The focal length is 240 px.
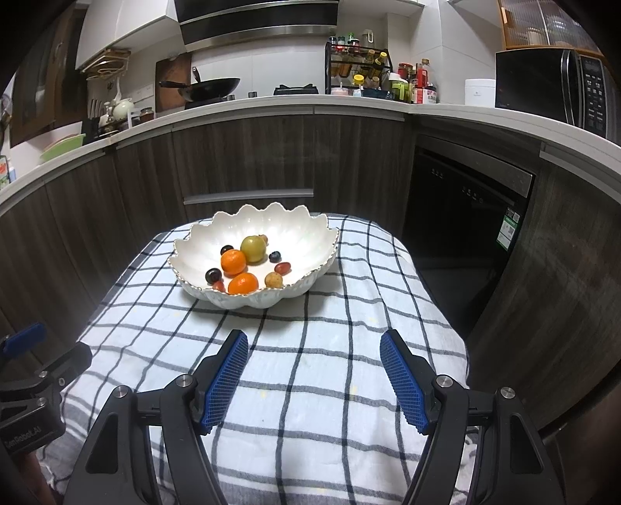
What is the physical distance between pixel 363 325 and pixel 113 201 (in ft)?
3.938

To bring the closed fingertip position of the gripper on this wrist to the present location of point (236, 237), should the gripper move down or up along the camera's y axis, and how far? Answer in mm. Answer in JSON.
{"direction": "up", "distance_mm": 97}

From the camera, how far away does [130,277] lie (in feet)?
1.241

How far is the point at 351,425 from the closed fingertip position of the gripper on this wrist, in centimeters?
13.9

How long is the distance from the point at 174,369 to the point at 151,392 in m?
0.221

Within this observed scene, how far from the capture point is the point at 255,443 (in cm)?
17.8

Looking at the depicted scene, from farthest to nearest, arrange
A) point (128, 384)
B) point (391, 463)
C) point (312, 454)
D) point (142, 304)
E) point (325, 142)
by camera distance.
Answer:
point (325, 142) > point (142, 304) > point (128, 384) > point (312, 454) > point (391, 463)

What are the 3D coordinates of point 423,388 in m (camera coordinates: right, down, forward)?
(0.038, 0.042, 0.070)

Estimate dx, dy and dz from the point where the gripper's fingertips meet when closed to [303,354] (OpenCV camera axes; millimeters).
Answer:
(-14, 66, 142)

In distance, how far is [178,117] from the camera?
2.239 feet

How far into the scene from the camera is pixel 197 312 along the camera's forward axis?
32.5 cm

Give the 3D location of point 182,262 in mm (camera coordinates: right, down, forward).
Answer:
(-218, -8, 354)

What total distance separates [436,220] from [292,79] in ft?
3.657

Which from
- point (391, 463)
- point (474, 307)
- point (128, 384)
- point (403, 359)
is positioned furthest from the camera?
point (474, 307)

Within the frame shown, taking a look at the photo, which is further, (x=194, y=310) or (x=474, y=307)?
(x=474, y=307)

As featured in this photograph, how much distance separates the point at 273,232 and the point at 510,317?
539 millimetres

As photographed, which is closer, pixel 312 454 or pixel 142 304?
pixel 312 454

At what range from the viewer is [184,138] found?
0.756 m

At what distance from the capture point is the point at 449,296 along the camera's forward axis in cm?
65.5

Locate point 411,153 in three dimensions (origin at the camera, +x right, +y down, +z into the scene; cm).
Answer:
(39.3, -45.9, 82.5)

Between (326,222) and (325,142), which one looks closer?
(326,222)

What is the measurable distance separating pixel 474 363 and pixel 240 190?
1.016m

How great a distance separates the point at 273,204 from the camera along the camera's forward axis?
0.485m

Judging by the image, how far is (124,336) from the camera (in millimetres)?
266

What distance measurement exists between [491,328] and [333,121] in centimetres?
83.3

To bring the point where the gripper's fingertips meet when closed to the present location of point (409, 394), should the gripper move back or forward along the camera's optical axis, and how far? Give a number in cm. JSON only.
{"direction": "back", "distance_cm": 5.5}

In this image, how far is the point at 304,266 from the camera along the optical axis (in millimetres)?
402
